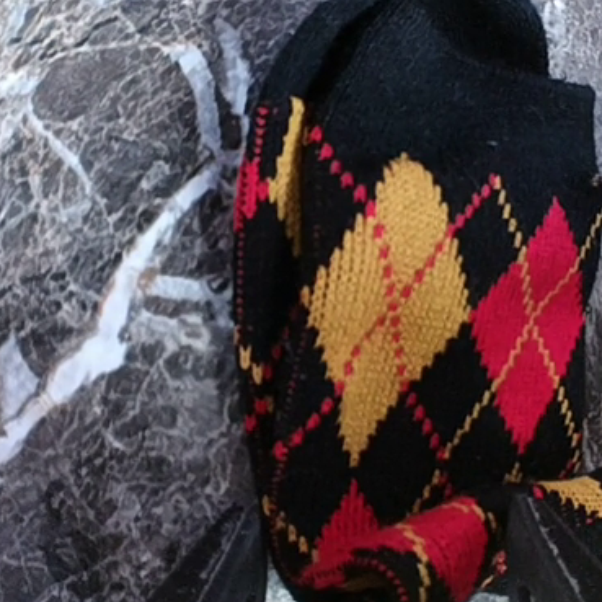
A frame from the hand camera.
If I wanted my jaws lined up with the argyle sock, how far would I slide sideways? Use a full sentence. The off-center distance of the argyle sock from the gripper centerline is 0.6 cm right.
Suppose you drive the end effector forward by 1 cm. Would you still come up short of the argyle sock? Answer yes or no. yes
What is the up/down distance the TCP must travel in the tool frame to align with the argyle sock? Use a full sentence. To bring the jaws onto the argyle sock vertically in the wrist view, the gripper should travel 3.2 cm up.
